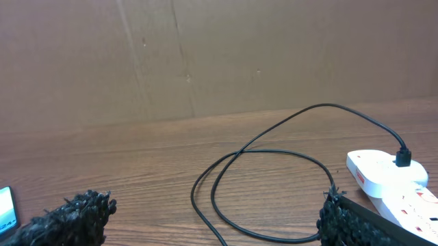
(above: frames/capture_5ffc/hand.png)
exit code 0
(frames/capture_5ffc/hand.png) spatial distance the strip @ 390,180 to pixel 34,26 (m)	0.87
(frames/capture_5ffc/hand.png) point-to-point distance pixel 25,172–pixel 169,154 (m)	0.36
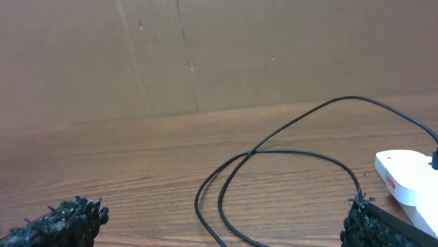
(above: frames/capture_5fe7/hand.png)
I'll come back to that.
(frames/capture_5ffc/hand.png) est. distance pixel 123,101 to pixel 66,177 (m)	0.28
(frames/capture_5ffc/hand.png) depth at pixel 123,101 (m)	0.68
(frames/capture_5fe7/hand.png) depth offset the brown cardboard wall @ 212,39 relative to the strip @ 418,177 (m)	0.32
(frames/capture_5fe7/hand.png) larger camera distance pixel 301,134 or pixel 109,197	pixel 301,134
